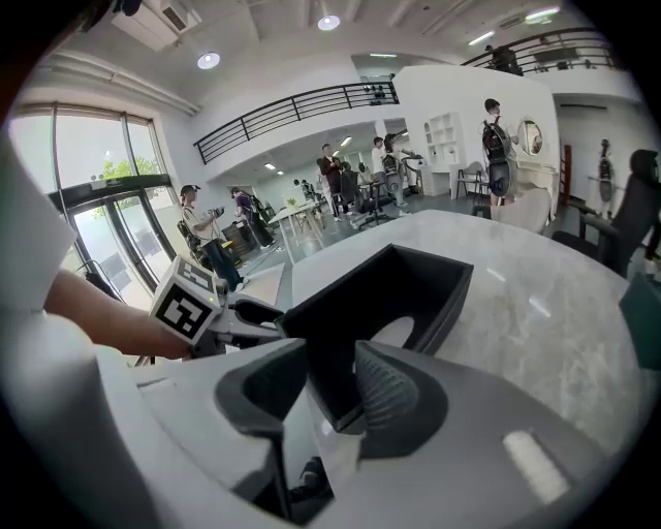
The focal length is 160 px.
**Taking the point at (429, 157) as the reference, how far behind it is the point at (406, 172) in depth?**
0.60 meters

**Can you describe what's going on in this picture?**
A gripper with black fingertips is held over a light, marbled table beside an open black container. Behind it is a bright, white-walled room with glass doors on the left and a railed upper level. Several people are standing around in the background, some of them wearing backpacks.

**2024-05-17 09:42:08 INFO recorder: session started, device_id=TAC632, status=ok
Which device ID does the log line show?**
The device ID in the log line is TAC632.

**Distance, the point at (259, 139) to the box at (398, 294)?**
5.15 meters

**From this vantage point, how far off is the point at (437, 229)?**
0.44 meters

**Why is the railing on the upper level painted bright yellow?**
It isn't yellow; it's black.

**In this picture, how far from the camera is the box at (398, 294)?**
0.25 meters

